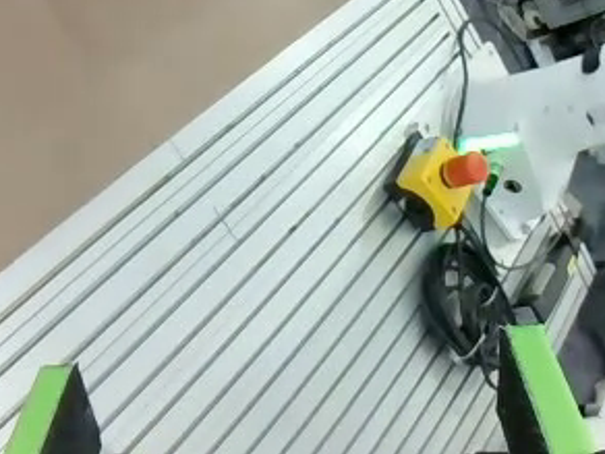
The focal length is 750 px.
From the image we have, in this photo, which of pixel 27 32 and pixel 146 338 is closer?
pixel 27 32

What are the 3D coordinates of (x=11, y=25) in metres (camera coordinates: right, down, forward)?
(-0.180, -0.122, 0.429)

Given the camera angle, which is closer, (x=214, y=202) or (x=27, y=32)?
(x=27, y=32)

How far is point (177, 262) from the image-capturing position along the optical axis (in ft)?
2.166

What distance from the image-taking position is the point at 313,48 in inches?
31.64

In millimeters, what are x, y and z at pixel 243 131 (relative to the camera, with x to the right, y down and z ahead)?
(-57, -92, 727)

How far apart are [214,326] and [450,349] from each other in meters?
0.351

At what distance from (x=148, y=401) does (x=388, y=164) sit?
40.0 cm

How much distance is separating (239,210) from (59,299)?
20.4 centimetres

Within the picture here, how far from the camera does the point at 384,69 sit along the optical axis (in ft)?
2.881

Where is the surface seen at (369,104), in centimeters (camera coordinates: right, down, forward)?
(7.8, -13.9, 85.3)

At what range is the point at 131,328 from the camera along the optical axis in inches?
24.38

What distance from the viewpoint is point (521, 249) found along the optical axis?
1027 millimetres

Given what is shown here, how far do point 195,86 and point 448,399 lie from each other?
21.48 inches

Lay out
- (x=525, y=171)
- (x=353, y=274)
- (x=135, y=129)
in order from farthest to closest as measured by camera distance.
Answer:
(x=525, y=171)
(x=353, y=274)
(x=135, y=129)

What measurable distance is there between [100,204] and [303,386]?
27.5cm

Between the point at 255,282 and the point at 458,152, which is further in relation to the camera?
the point at 458,152

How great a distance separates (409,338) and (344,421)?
13.5 centimetres

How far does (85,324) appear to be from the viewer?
593 millimetres

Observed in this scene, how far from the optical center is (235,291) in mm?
698

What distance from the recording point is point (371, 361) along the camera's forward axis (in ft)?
2.661

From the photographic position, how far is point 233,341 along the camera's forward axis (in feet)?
2.259

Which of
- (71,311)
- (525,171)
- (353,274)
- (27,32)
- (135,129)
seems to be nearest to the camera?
(27,32)
